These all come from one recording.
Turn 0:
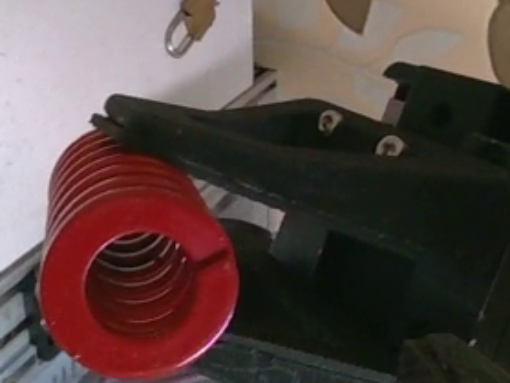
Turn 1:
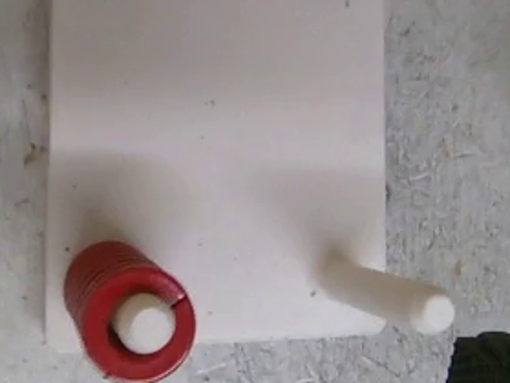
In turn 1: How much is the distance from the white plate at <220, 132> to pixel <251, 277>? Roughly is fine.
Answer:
0.05 m
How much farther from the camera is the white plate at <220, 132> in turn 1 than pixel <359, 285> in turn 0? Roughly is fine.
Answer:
0.09 m
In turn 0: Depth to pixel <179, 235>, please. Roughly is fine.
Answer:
0.11 m
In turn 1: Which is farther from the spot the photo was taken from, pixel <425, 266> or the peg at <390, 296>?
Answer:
Pixel <425, 266>
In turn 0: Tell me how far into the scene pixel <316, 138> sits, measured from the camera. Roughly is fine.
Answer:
0.17 m
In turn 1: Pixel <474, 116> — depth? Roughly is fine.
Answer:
0.29 m
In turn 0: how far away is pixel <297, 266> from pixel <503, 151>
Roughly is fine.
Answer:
0.05 m
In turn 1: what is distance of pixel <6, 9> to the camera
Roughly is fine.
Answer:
0.23 m
